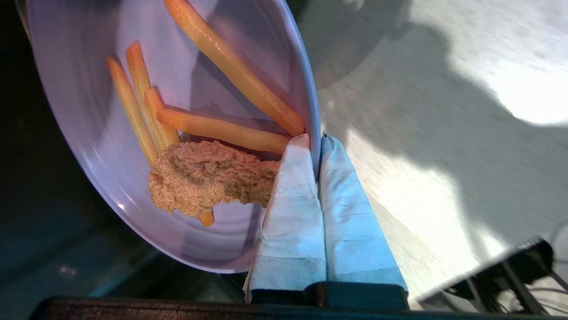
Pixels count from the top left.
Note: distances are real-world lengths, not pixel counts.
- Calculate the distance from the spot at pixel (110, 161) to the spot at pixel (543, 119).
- 30.0 cm
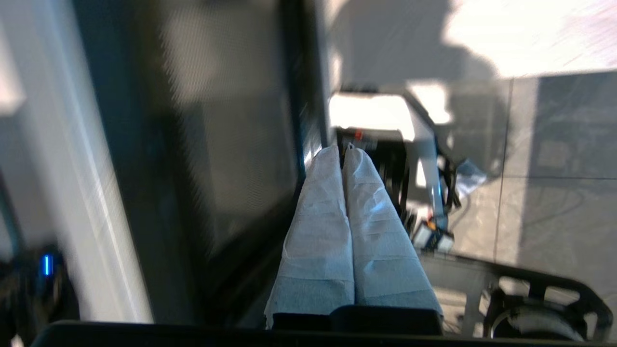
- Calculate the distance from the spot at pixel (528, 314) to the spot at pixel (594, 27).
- 30.7 cm
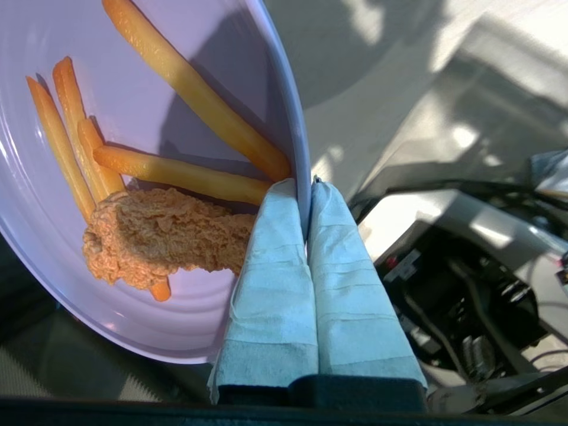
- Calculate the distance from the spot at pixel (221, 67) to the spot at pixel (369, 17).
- 15.1 cm
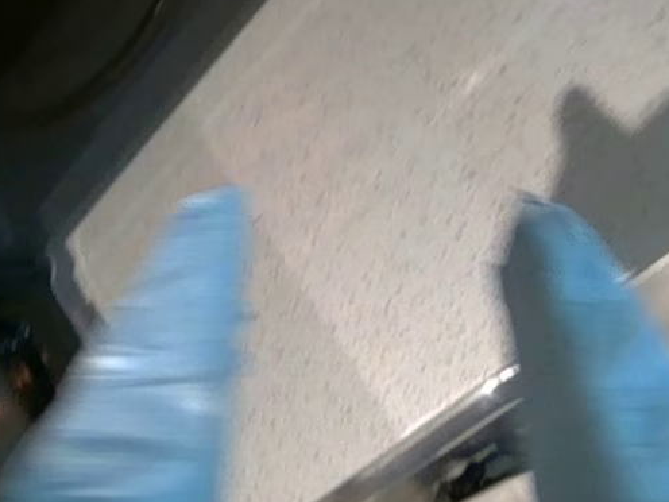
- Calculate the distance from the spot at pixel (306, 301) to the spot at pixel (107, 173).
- 17.4 cm
